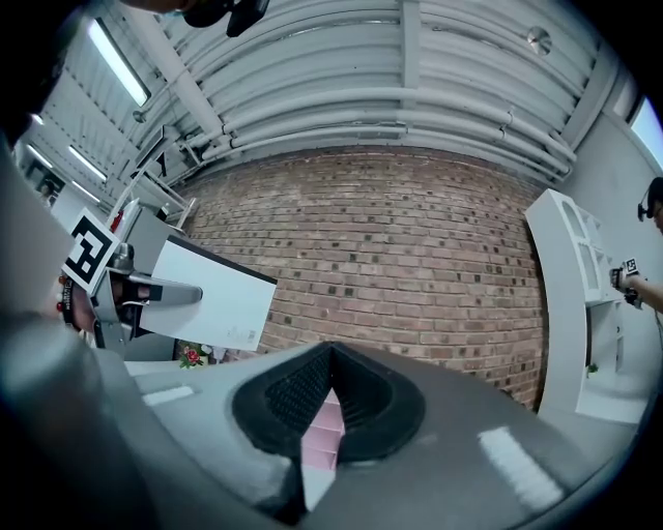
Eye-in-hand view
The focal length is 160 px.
Query: how far apart the spot at <401, 131> and the spot at <191, 212>
(in centimeters)
Result: 204.0
Query: Let me know the depth of the spot at <191, 212>. (in centimeters)
Result: 124.6
Query: At what distance from the camera does the spot at <437, 288> appear (centimeters)?
Result: 63.9
Query: Depth reading at the spot at <270, 207> (centimeters)?
Result: 100.3
Query: the spot at <239, 142> further than 50 centimetres from cam
Write 1 for yes and 0 for no.
Result: 1
Query: Given the spot at <401, 131> and the spot at <278, 320>, return the one farther from the camera.
Result: spot at <401, 131>
